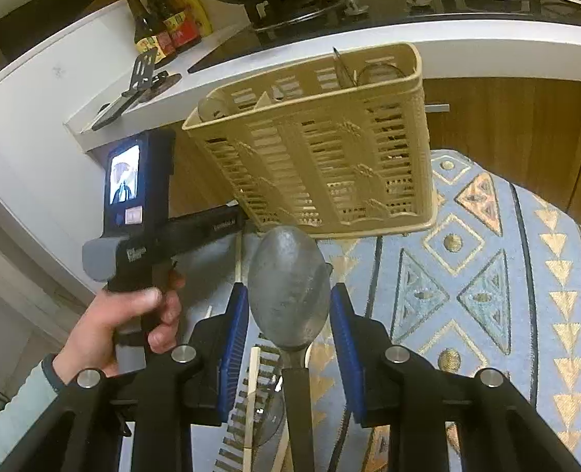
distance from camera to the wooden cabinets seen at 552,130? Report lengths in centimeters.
About 31.0 centimeters from the camera.

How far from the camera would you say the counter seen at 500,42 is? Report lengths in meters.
I'd estimate 0.245 meters.

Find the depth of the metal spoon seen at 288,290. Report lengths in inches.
Looks like 4.8 inches.

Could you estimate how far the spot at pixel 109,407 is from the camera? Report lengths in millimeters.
Close to 64 millimeters.

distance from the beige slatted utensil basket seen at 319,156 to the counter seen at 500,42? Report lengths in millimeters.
They're about 260 millimeters apart.

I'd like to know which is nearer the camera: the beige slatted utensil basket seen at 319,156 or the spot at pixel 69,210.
Should be the beige slatted utensil basket seen at 319,156.

